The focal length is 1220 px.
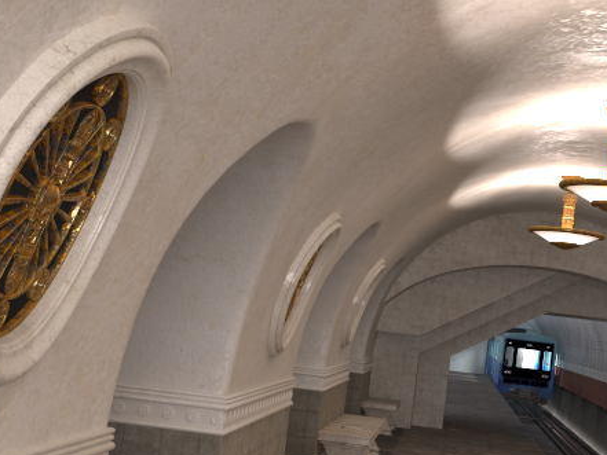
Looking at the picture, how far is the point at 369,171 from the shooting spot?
9507 mm

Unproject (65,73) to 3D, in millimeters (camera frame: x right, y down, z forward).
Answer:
(-633, -412, 3355)

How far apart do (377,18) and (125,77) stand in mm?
2254

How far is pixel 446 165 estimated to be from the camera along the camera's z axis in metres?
12.2

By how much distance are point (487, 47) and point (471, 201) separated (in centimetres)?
924

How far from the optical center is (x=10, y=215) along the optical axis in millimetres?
3601

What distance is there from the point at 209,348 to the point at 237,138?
2780 mm

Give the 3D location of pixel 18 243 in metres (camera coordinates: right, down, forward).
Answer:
(-0.84, 0.05, 3.72)

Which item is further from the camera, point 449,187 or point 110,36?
point 449,187

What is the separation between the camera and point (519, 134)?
12.0 metres

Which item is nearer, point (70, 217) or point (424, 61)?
point (70, 217)

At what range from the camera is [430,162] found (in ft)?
37.5

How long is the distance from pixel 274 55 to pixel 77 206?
4.61 ft

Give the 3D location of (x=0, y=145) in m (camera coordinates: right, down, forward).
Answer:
(-0.77, -0.21, 3.21)

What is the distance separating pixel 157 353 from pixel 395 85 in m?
2.37

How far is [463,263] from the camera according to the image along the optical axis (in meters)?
20.4

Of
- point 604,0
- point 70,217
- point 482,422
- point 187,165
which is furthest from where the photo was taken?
point 482,422

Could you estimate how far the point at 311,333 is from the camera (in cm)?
1403

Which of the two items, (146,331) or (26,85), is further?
(146,331)

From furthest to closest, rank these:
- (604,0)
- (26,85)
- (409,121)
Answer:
(409,121) → (604,0) → (26,85)

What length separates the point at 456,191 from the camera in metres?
15.0

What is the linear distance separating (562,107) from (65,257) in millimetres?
7448

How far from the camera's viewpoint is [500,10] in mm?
6959
